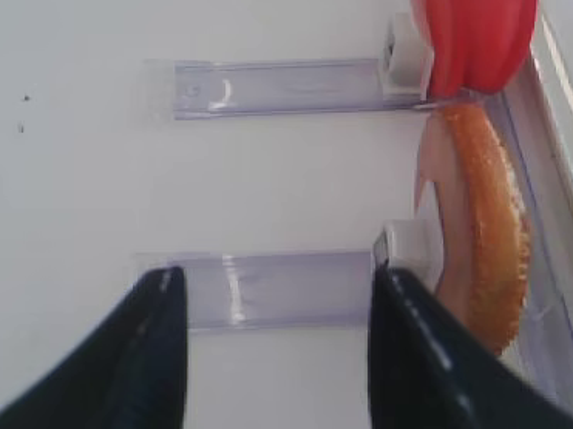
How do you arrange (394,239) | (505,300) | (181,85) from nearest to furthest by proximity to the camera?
(505,300)
(394,239)
(181,85)

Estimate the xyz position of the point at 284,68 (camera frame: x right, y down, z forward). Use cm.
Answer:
(-0.1, -7.8, 39.9)

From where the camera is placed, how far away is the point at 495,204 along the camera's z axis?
0.246m

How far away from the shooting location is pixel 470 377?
0.087m

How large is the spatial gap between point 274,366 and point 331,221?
7.2 cm

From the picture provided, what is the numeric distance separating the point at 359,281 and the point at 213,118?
0.114 meters

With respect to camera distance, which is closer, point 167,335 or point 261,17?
point 167,335

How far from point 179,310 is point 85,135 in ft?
0.932

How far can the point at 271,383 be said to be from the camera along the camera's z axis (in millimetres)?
319

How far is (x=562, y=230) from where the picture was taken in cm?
35.1

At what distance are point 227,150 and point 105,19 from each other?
115 millimetres

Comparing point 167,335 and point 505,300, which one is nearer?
point 167,335

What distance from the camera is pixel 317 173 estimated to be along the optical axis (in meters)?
0.368

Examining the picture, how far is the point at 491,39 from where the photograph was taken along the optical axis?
0.327m

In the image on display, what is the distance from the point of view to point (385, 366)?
4.34 inches

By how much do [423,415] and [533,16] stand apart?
27.0 cm

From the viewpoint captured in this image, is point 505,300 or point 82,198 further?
point 82,198

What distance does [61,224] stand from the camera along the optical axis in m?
0.353

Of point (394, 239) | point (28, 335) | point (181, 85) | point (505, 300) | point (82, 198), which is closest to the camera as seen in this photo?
point (505, 300)

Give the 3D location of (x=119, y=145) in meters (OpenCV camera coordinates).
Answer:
(-0.083, -0.034, 0.374)

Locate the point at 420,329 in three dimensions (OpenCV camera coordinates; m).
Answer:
(0.017, 0.014, 0.097)

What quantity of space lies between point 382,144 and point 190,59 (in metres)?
0.114

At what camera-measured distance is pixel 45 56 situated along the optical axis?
1.322 ft
